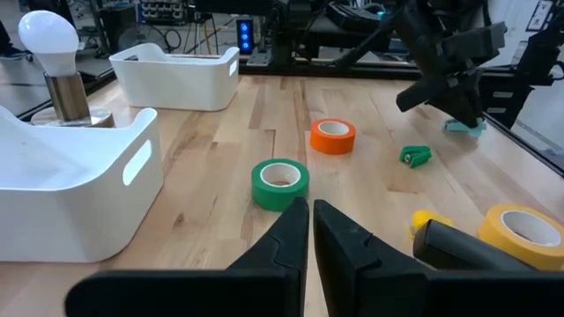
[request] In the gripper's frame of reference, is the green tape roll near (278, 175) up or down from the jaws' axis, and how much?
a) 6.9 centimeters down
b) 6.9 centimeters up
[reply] a
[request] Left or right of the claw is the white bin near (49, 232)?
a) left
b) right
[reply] a
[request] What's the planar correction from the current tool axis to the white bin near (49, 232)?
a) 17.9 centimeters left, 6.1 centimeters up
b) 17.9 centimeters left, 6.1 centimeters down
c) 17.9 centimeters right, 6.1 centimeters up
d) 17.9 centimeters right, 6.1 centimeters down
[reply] b
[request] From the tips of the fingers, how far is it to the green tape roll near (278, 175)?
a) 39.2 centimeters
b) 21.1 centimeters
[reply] b
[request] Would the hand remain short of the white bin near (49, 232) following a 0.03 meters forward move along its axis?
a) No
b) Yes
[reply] b
